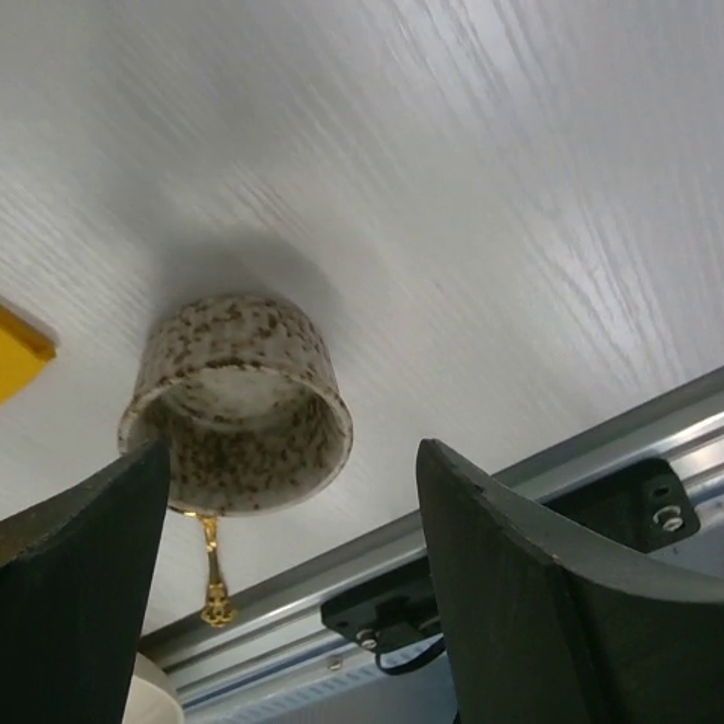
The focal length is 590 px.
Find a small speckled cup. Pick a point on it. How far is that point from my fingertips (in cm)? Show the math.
Where the fingertips would meet: at (291, 447), depth ≈ 14.9 cm
Small speckled cup: at (237, 383), depth ≈ 21.1 cm
Ahead = object depth - fingertip depth = 21.1 - 14.9 = 6.2 cm
Right of the fingertips ≈ -2.1 cm
Down from the fingertips ≈ -1.4 cm
Distance = √(ahead² + right² + down²) = √(6.2² + (-2.1)² + (-1.4)²) = 6.7 cm
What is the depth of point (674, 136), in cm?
16.8
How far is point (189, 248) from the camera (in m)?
0.18
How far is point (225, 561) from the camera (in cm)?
29.7
